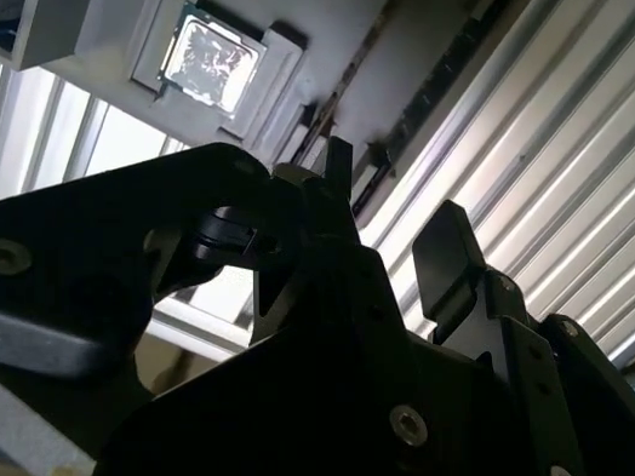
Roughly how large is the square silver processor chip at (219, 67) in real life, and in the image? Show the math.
Physical size ≈ 3.5 cm
Opposite edges: (174, 43), (250, 83)
Size in pixels = sqrt((250 - 174)^2 + (83 - 43)^2) = 86 px
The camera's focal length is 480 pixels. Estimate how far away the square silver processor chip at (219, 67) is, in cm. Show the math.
Distance from the camera = focal length * physical size / size in pixels = 480 * 3.5 / 86 = 19.5 cm
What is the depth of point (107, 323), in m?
0.064
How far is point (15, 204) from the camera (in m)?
0.071
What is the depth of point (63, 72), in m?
0.217
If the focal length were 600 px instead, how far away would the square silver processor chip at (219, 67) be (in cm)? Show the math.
Distance from the camera = focal length * physical size / size in pixels = 600 * 3.5 / 86 = 24.4 cm
